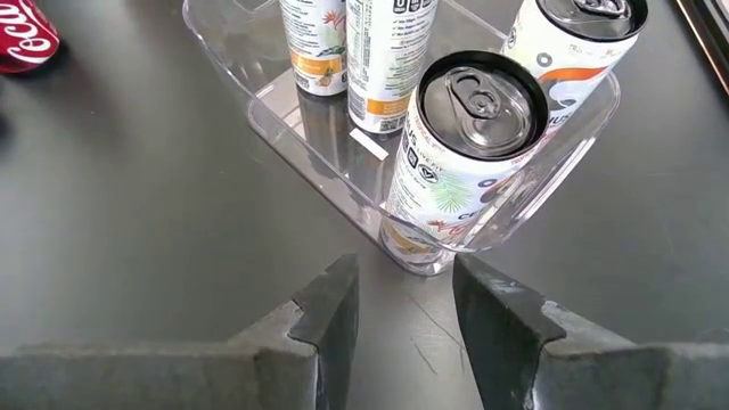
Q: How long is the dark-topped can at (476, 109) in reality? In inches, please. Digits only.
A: 3.7
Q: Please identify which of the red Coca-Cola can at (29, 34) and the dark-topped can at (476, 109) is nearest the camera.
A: dark-topped can
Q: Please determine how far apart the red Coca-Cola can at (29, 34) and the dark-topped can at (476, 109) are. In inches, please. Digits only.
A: 16.1
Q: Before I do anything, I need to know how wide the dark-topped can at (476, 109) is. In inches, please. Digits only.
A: 2.0
